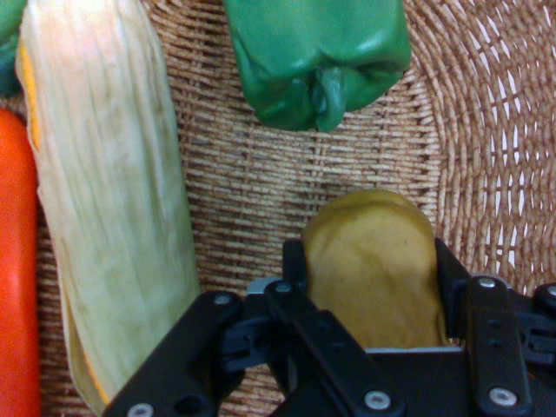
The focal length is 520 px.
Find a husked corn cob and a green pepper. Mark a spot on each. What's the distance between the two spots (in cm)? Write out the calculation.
Husked corn cob: at (104, 191), depth ≈ 18.3 cm
Green pepper: at (318, 52), depth ≈ 17.4 cm
Difference across the image ≈ 8.6 cm
Depth difference = 18.3 − 17.4 = 0.9 cm
Distance = √(difference across the image² + depth difference²) = √(8.6² + 0.9²) = 8.6 cm
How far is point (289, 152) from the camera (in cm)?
23.3
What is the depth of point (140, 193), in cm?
18.5
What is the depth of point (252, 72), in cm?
18.1
